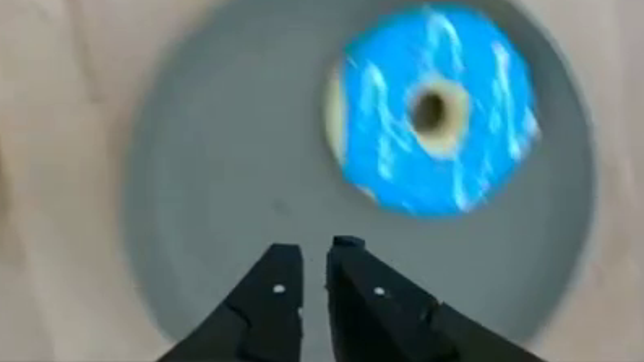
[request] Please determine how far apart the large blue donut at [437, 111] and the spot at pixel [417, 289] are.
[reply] 15.7 cm
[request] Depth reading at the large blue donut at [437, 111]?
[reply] 22.8 cm
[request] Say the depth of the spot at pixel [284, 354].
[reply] 6.2 cm
